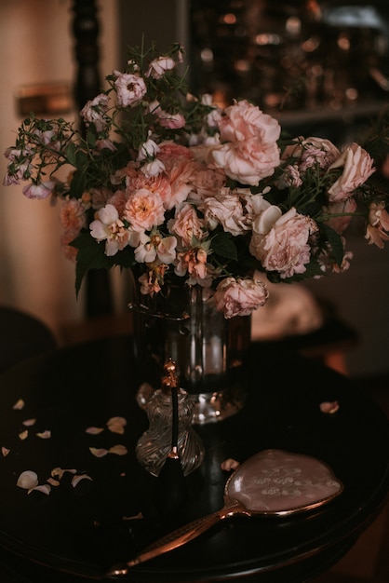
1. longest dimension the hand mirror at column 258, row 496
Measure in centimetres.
27.3
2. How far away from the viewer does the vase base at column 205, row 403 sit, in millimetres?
1354
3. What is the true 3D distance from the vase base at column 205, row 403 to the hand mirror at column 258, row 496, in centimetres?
18.4
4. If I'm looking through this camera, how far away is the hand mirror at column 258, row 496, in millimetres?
1203
